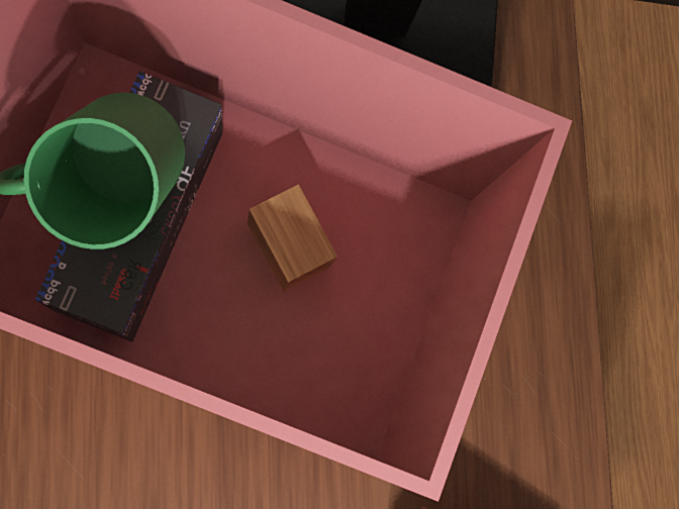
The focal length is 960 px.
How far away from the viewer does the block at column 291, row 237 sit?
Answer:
approximately 757 millimetres
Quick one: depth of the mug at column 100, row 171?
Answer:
approximately 719 millimetres
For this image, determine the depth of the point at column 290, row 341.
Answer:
approximately 804 millimetres
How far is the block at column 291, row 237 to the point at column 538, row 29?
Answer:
approximately 317 millimetres
